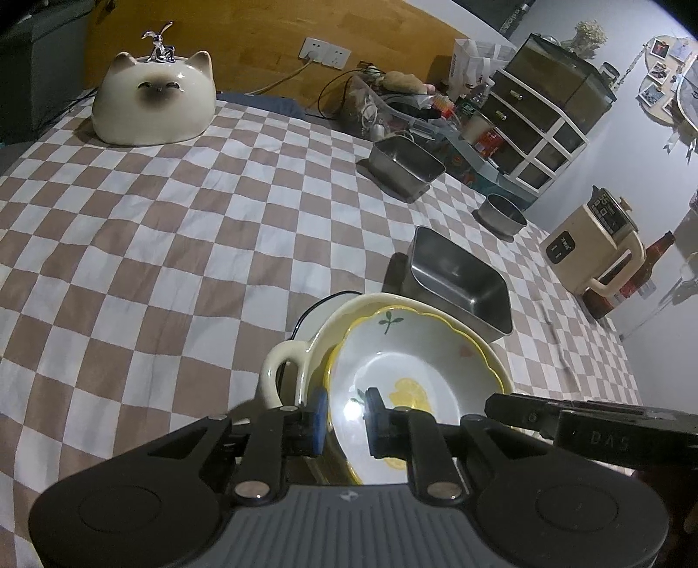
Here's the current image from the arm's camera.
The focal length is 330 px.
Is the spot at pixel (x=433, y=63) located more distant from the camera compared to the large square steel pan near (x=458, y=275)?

yes

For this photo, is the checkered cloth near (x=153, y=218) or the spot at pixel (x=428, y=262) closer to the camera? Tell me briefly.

The closer one is the checkered cloth near (x=153, y=218).

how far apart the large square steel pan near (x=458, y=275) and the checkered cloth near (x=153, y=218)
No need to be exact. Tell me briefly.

~13 in

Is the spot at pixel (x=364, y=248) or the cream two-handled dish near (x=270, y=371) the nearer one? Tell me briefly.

The cream two-handled dish near (x=270, y=371) is closer to the camera.

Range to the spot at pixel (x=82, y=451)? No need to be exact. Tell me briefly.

The depth is 6 in.

